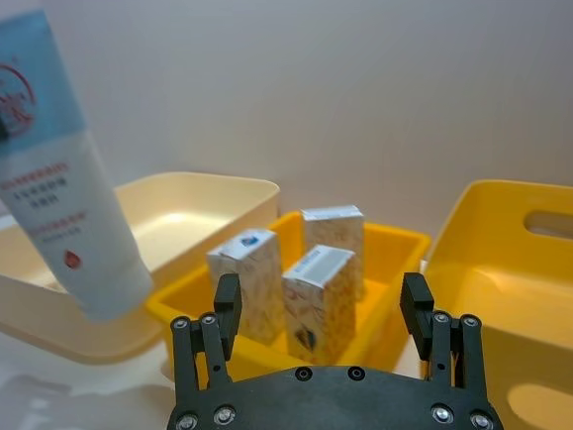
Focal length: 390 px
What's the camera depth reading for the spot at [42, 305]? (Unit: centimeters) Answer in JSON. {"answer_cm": 35.1}
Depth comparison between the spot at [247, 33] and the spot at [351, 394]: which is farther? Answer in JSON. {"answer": "spot at [247, 33]"}
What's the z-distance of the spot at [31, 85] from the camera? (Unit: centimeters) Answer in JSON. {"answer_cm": 20.3}
